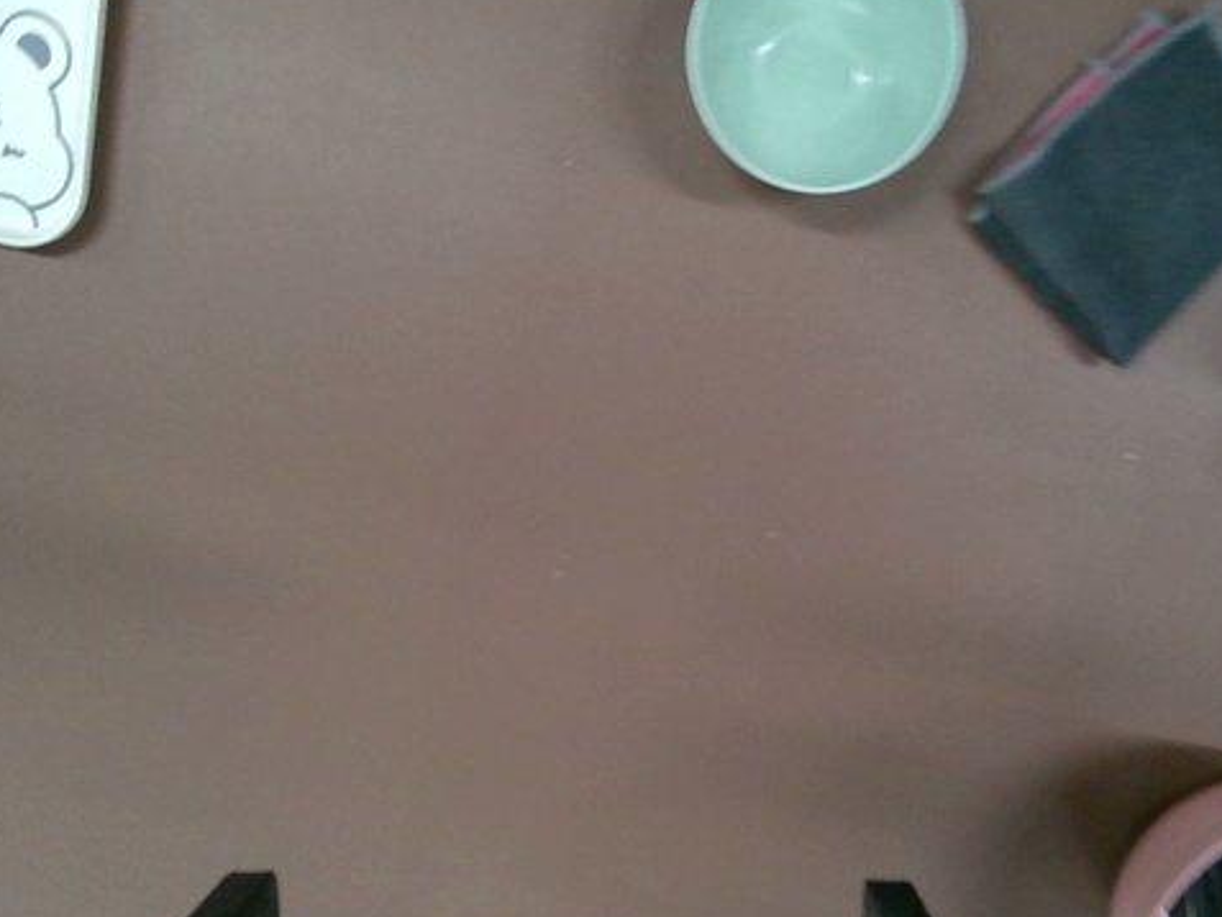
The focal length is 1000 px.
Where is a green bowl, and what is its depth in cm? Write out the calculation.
Pixel: (828, 39)
Edges: (687, 58), (964, 58)
Apparent size = 964 - 687 = 277 px
Actual size ~ 12.2 cm
Distance from the camera = focal length * actual size / apparent size = 1000 * 12.2 / 277 = 44.0 cm
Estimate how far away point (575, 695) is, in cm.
56.0
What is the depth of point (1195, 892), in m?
0.529
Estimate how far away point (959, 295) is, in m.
0.510
